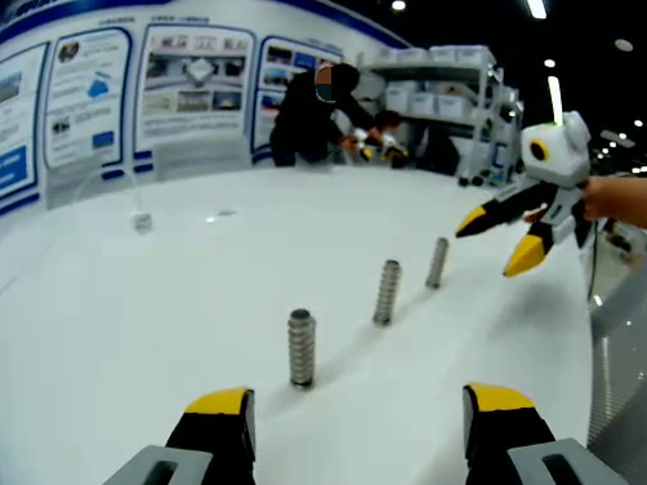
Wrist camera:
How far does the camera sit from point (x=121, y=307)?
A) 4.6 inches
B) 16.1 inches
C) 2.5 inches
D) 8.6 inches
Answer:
D
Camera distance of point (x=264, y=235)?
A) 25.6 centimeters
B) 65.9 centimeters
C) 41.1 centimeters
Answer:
C
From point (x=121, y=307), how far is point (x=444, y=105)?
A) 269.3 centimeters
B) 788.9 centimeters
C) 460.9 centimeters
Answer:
A
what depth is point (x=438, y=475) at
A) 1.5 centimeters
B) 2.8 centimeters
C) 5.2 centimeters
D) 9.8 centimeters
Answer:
D
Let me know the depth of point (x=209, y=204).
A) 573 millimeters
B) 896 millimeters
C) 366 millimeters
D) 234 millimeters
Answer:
A
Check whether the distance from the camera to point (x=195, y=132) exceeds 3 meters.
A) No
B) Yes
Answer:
A
